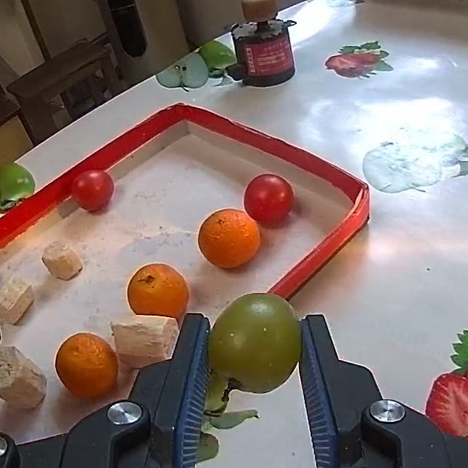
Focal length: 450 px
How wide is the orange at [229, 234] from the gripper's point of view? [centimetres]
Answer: 3.6 centimetres
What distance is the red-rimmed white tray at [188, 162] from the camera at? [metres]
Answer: 0.367 metres
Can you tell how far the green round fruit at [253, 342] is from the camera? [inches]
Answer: 4.5 inches
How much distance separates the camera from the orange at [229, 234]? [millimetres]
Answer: 259 millimetres
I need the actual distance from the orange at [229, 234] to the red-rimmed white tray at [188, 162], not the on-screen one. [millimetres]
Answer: 127 millimetres
